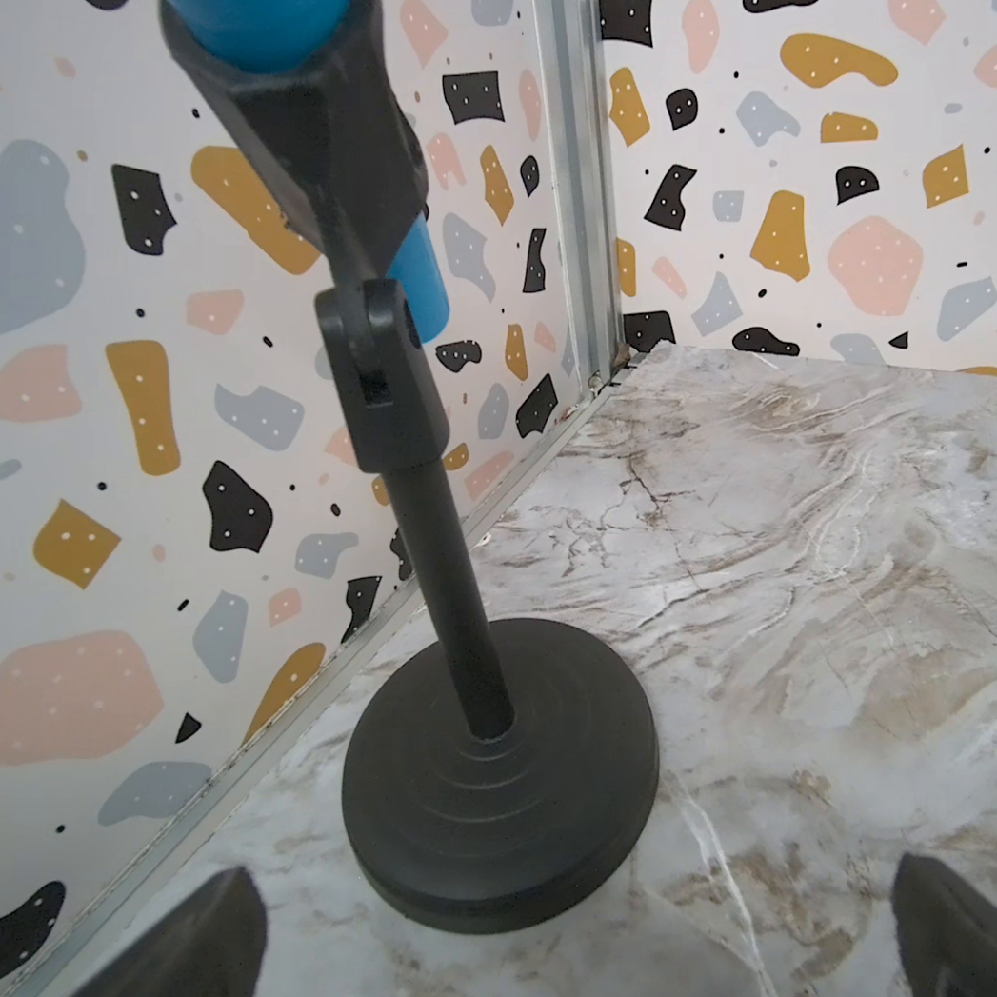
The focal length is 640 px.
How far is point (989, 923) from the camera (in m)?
0.074
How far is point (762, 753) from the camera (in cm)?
22.7
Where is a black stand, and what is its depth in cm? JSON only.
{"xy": [505, 751], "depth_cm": 21.9}
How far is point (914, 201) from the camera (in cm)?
38.1
